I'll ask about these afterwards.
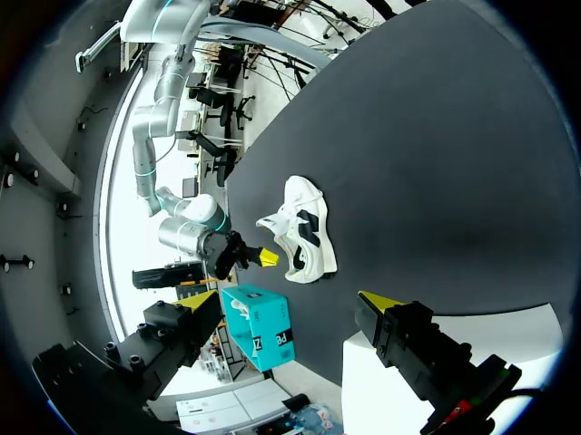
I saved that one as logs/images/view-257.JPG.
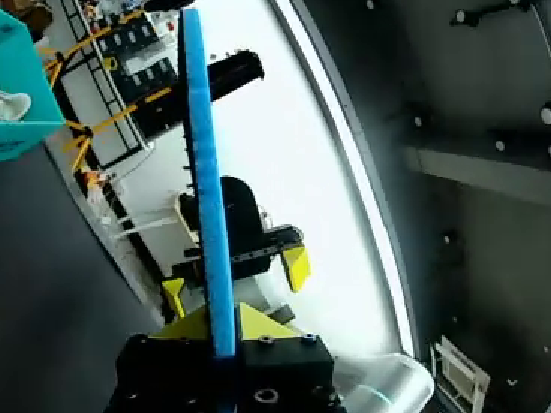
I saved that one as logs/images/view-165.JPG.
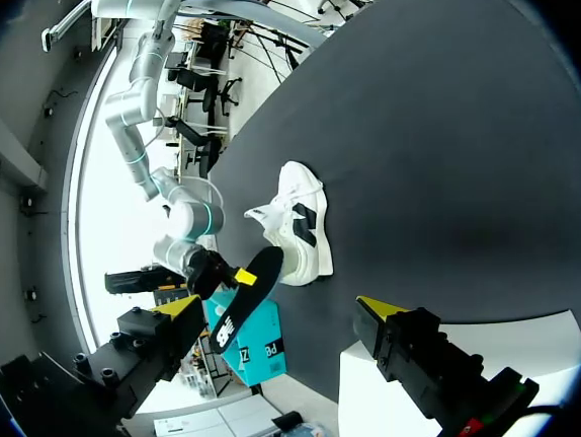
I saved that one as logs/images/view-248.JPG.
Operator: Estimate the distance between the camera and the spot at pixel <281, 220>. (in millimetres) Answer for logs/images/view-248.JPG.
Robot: 445 millimetres
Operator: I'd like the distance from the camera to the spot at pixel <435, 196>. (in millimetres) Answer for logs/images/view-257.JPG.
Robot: 255 millimetres
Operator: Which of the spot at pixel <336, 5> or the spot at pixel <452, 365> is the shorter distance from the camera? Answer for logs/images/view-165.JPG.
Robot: the spot at pixel <336, 5>
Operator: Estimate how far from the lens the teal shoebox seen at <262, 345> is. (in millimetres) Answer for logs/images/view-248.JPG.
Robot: 603 millimetres
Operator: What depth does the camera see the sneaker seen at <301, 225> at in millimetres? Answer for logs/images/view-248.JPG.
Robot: 447 millimetres
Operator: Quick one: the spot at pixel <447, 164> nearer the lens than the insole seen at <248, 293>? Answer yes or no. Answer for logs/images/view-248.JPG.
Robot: yes
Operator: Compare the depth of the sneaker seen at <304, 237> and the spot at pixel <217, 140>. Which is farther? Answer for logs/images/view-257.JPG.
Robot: the spot at pixel <217, 140>
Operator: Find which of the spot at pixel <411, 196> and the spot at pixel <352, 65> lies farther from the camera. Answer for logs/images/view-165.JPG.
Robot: the spot at pixel <411, 196>
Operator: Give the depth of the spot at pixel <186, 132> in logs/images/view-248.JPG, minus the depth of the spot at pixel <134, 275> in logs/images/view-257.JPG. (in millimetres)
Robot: 507 millimetres
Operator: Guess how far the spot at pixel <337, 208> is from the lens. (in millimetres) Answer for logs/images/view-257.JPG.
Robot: 455 millimetres
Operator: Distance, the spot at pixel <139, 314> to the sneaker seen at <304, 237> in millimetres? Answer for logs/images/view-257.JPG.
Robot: 3633 millimetres
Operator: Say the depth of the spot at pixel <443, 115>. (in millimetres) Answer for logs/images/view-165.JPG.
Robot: 2643 millimetres
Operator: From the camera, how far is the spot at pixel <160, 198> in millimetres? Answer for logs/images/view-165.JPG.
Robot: 3057 millimetres
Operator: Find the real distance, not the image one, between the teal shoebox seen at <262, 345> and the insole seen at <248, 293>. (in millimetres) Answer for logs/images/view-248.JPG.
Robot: 335 millimetres
